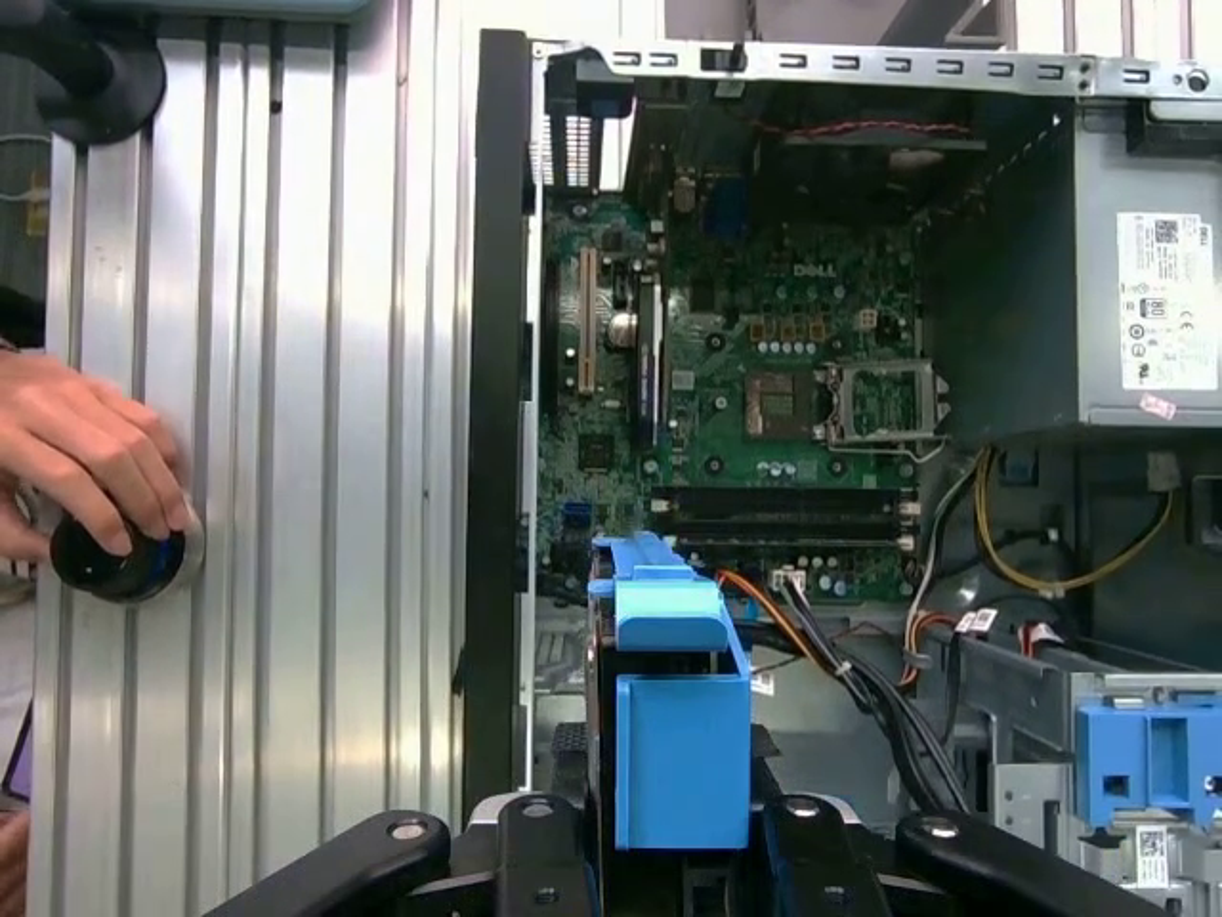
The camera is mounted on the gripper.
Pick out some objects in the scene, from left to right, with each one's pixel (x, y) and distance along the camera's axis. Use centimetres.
green motherboard: [774, 342]; 45.5 cm
black cable bundle: [928, 774]; 36.2 cm
gray power supply: [1081, 289]; 32.6 cm
yellow cable: [1116, 564]; 40.2 cm

